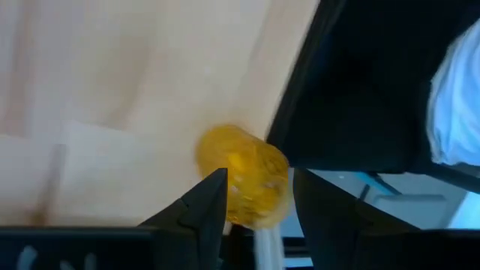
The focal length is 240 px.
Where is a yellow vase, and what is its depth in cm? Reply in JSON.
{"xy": [224, 162], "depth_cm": 20.8}
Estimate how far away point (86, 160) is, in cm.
21.5
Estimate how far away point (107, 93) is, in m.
0.204
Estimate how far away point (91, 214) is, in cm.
23.3
